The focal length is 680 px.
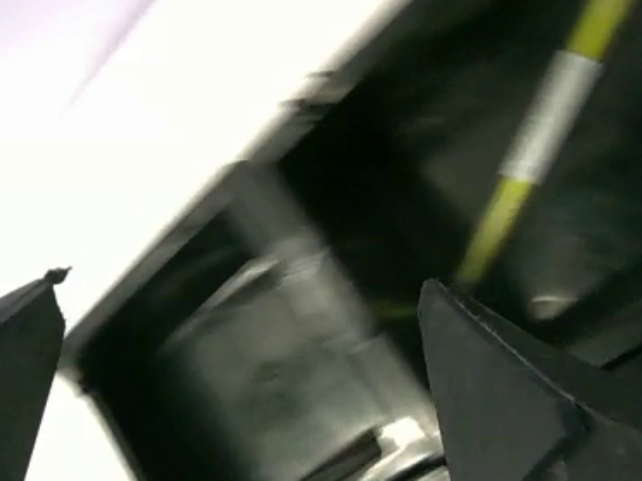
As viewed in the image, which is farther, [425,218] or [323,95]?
[425,218]

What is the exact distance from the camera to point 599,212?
258 mm

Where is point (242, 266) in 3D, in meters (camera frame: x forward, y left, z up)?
(0.329, 0.039, -0.012)

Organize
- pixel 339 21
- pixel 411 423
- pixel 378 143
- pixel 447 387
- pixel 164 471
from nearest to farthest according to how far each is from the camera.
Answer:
pixel 447 387 → pixel 411 423 → pixel 378 143 → pixel 339 21 → pixel 164 471

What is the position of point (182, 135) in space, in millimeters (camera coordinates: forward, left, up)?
(356, 74, 56)

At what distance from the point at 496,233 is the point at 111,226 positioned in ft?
0.720

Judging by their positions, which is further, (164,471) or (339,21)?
(164,471)

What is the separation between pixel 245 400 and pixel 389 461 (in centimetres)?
13.3

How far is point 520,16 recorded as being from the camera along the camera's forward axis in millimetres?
254

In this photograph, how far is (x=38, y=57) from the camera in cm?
33.0

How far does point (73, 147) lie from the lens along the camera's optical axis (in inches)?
15.63

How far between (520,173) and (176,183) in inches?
7.05

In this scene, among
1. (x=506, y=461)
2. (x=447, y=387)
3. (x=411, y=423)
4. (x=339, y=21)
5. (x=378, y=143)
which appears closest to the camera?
(x=506, y=461)

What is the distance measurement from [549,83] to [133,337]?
0.212m

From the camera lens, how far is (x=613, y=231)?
257mm

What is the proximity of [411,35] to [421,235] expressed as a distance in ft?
0.327

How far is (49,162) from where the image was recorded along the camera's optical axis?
0.409 meters

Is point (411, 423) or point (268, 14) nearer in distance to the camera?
point (411, 423)

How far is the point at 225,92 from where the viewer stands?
34.0cm

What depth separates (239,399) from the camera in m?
0.341

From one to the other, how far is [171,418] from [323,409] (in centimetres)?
8.6

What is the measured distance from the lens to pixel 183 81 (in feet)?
1.159

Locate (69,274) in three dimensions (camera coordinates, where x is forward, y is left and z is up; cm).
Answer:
(40.3, 15.3, -2.1)
